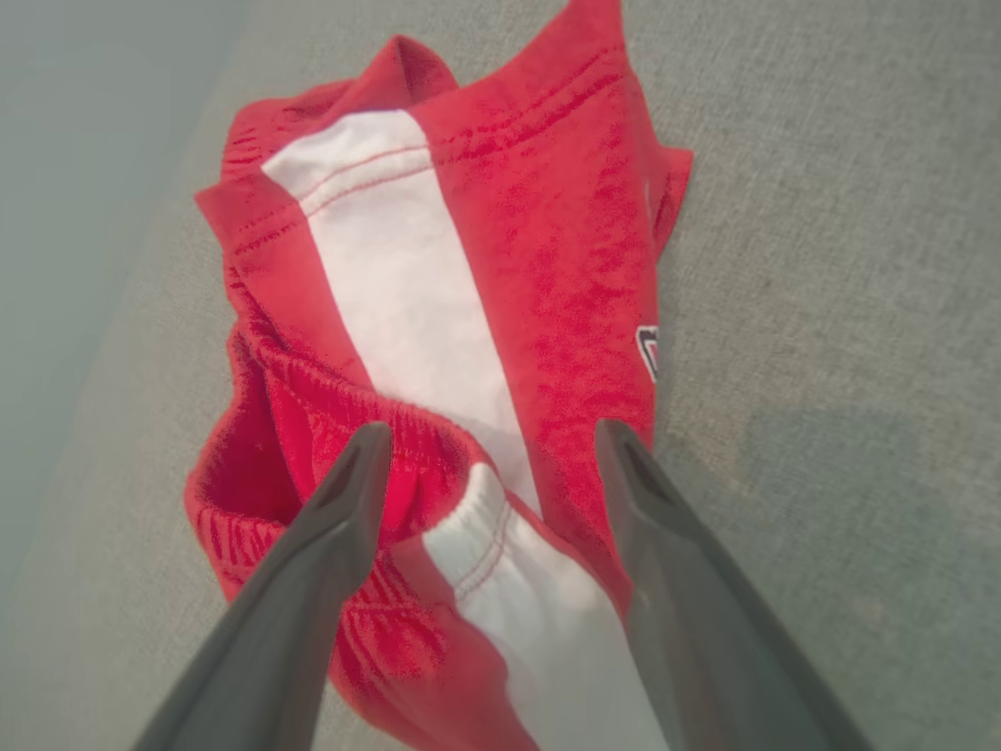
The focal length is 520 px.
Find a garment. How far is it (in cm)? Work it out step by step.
Position in the image: (441, 217)
Edges: (232, 362), (654, 380)
Span in pixels = sqrt((654 - 232)**2 + (380 - 362)**2) = 422 px
True span ~ 11.2 cm
Distance from the camera = focal length * true span / span in pixels = 520 * 11.2 / 422 = 13.8 cm
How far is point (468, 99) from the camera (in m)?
0.119
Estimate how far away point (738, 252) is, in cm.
14.5
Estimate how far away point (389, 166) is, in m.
0.123
